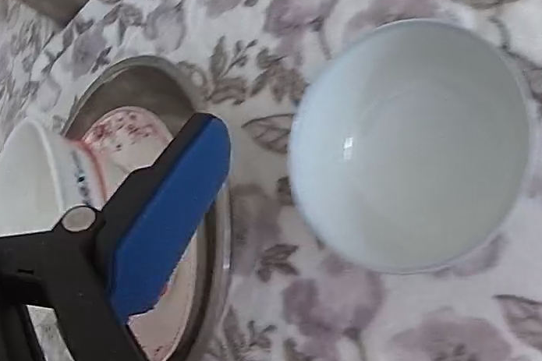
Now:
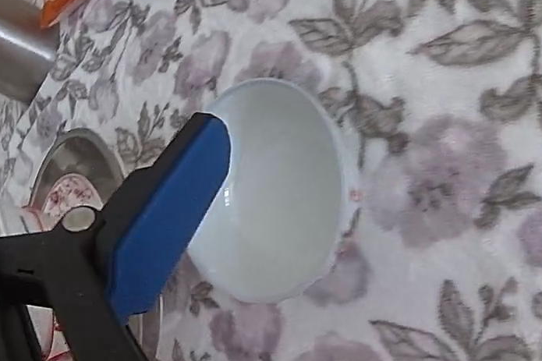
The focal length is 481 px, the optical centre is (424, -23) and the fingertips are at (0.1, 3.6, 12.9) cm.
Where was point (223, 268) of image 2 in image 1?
[335, 227]
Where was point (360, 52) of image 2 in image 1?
[512, 8]
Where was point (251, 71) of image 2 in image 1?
[371, 15]
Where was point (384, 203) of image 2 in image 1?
[530, 168]
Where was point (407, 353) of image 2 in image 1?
[533, 330]
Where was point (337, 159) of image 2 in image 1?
[518, 113]
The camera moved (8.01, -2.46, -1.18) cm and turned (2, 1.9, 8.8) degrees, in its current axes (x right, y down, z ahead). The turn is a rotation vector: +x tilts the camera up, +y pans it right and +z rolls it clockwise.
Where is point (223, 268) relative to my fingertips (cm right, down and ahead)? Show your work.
In image 1: (335, 227)
Lens distortion: too large to triangulate
Depth ≈ 19.6 cm
Right of the camera ≈ -10.2 cm
Down from the camera ≈ 14.8 cm
Offset = (right, down, depth) - fingertips = (-10.2, 14.8, 19.6) - (0.1, 3.6, 12.9) = (-10.3, 11.2, 6.7) cm
If I closed now, would that point be between the fingertips? no
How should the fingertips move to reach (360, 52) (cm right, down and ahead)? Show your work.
In image 1: (512, 8)
Lens distortion: small
Without the rotation = (512, 8) rotated by (-2, -1.9, -8.8) degrees = (501, 12)
Shift in x = 501 - 360 = 141 px
Pixels from centre = 501 - 424 = 77 px
Depth = (focal length * move right - pixels from centre * move ahead) / shift = (481 * 8.01 - 77 * (-1.18)) / 141 = (3852.81 - (-90.86)) / 141 = 3943.67 / 141 = 28.0 cm
Right of the camera = (x - centre x) * depth / focal length = (360 - 424) * 28.0 / 481 = -3.7 cm
Down from the camera = (y - centre y) * depth / focal length = (52 - (-23)) * 28.0 / 481 = 4.4 cm
Offset = (right, down, depth) - fingertips = (-3.7, 4.4, 28.0) - (0.1, 3.6, 12.9) = (-3.8, 0.8, 15.1) cm
If I closed now, would that point be between the fingertips? no
